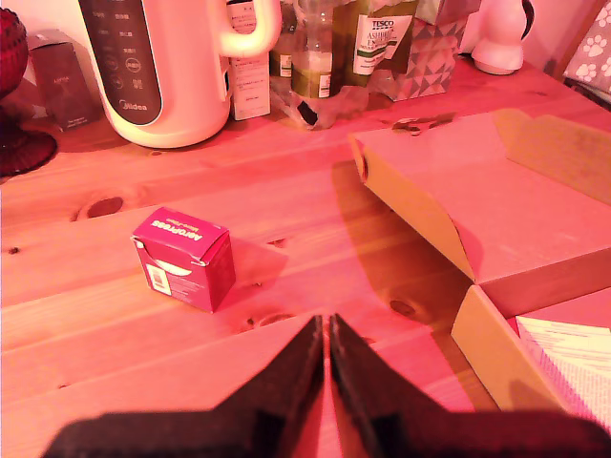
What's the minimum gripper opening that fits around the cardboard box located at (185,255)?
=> 9.3 cm
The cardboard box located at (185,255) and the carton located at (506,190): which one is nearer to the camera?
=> the cardboard box
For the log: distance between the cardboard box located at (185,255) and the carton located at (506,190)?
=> Roughly 32.3 cm.
